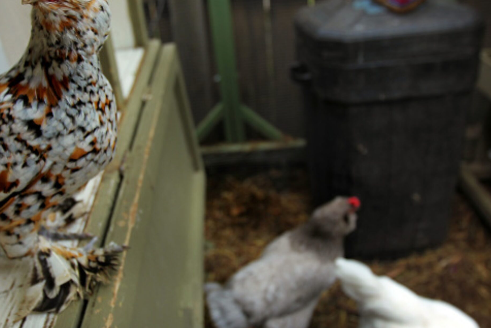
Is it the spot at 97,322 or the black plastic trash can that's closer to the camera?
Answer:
The spot at 97,322
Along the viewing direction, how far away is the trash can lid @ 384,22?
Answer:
Around 5.1 feet
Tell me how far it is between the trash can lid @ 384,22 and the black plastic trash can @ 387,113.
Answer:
Around 0.9 feet
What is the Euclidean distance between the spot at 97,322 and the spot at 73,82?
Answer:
Around 1.2 feet
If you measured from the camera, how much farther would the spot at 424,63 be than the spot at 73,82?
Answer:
Around 2.5 feet
